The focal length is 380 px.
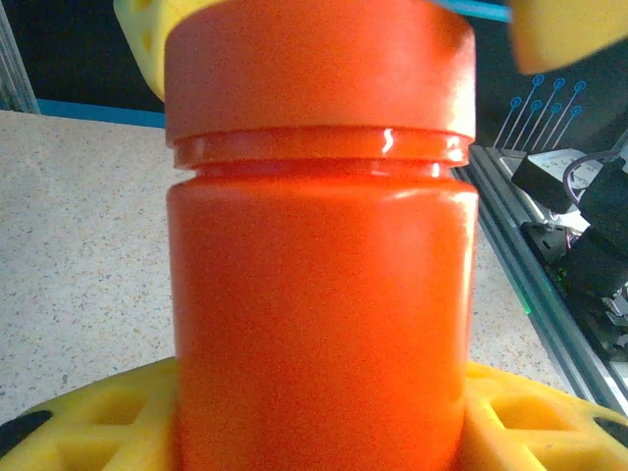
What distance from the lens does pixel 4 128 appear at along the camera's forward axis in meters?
0.52

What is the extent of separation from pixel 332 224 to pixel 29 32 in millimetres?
697

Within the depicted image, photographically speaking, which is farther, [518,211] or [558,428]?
[518,211]

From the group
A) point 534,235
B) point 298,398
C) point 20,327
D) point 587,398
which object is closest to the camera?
point 298,398

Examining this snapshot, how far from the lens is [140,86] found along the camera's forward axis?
1.955ft

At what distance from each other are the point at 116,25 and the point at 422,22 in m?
0.63

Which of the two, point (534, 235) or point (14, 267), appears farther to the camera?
point (534, 235)

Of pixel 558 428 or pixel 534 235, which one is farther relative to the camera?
pixel 534 235

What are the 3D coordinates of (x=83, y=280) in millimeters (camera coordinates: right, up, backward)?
(-214, -42, -352)

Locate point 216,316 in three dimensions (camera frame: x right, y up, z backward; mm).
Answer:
(-14, -12, -54)

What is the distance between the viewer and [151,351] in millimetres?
311

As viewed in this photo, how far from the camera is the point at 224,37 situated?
0.05m

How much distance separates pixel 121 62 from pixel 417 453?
665mm

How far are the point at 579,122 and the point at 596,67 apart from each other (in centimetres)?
9.3

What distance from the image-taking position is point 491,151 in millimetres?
668

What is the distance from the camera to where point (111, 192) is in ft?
1.47

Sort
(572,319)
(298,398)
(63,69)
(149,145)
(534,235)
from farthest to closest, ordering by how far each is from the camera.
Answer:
1. (63,69)
2. (149,145)
3. (534,235)
4. (572,319)
5. (298,398)

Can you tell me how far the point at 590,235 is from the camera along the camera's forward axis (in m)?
0.41

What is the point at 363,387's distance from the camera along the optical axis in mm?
53

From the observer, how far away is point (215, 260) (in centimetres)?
5.3

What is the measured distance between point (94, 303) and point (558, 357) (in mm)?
447

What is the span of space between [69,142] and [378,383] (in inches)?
23.19

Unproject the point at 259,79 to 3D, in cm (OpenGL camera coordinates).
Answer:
(-0.7, 2.0, -4.9)
